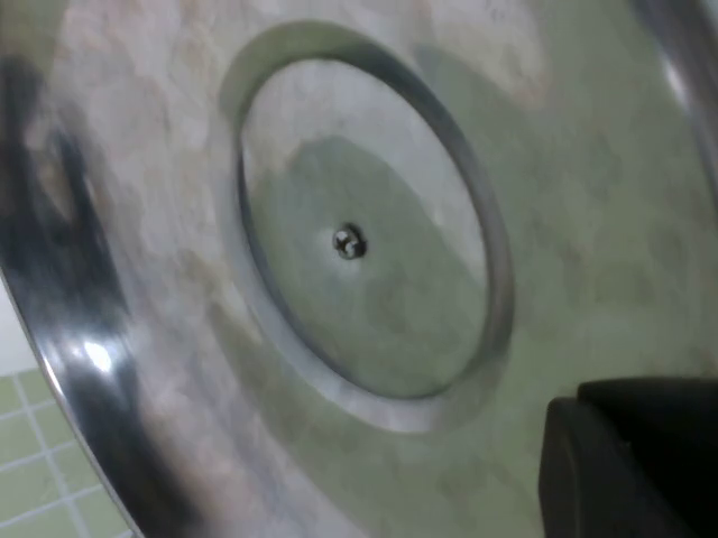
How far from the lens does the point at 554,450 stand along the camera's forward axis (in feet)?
0.34

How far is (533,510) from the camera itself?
15.3 centimetres

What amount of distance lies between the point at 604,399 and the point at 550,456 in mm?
12

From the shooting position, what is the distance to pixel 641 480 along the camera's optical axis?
0.08 metres

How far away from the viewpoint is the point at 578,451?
91 millimetres

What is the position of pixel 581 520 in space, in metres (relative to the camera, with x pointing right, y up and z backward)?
(0.025, -0.027, -0.076)

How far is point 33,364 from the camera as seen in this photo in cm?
53.4

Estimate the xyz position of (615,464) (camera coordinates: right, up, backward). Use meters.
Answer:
(0.033, -0.024, -0.087)

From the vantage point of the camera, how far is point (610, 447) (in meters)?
0.09

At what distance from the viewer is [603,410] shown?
0.11 meters

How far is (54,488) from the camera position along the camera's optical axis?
0.45m

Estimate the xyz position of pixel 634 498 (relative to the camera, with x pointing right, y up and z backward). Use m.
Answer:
(0.032, -0.026, -0.079)

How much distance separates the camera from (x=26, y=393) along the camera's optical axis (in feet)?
1.68
